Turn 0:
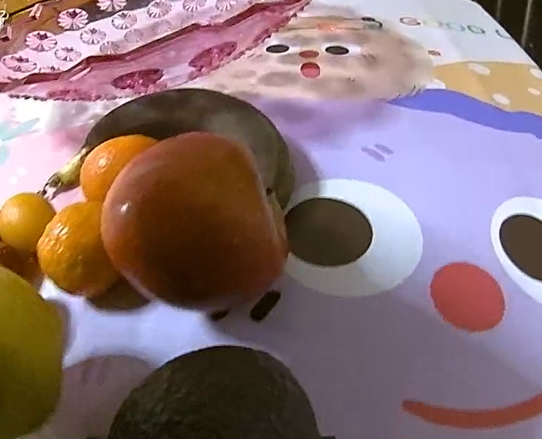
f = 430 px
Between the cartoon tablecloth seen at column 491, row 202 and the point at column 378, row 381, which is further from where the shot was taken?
the cartoon tablecloth seen at column 491, row 202
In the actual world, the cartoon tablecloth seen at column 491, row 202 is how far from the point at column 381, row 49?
6.7 in
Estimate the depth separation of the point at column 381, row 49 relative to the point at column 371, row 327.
6.2 in
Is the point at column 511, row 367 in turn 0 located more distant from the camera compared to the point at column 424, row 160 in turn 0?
no
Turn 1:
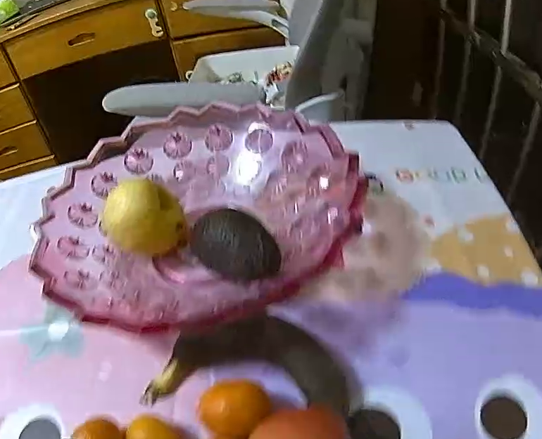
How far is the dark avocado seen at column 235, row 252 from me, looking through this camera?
12.3 in
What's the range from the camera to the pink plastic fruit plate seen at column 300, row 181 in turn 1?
15.5 in
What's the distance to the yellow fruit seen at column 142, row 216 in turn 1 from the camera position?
13.3 in
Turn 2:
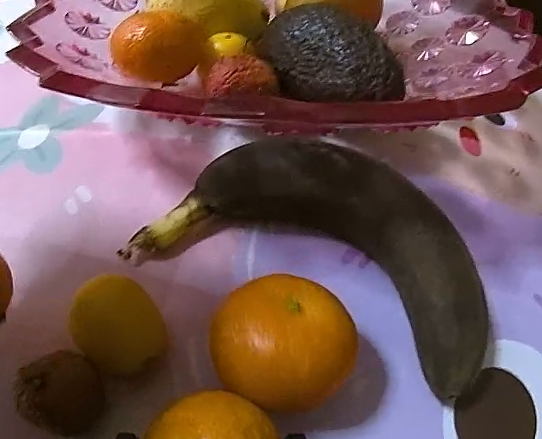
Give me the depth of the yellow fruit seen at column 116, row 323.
5.1 in
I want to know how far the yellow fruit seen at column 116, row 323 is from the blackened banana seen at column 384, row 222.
4.0 in
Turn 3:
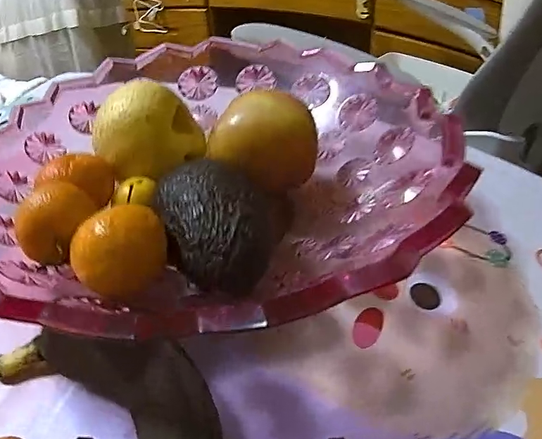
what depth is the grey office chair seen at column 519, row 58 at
15.5 in
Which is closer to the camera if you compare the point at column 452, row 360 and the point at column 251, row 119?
the point at column 452, row 360
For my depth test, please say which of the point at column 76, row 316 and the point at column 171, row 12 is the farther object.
the point at column 171, row 12
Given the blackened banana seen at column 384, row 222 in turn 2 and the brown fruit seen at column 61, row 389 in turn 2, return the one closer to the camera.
the brown fruit
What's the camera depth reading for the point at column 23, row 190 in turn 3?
9.0 in
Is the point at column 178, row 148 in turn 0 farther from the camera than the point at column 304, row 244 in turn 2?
no
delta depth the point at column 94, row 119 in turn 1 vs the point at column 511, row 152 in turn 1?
40.8 in
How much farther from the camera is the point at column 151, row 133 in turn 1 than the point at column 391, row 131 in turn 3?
7.2 in
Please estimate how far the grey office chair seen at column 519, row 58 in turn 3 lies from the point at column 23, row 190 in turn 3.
18.8 in
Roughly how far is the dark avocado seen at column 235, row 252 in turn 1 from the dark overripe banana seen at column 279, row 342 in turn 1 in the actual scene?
2.9 in
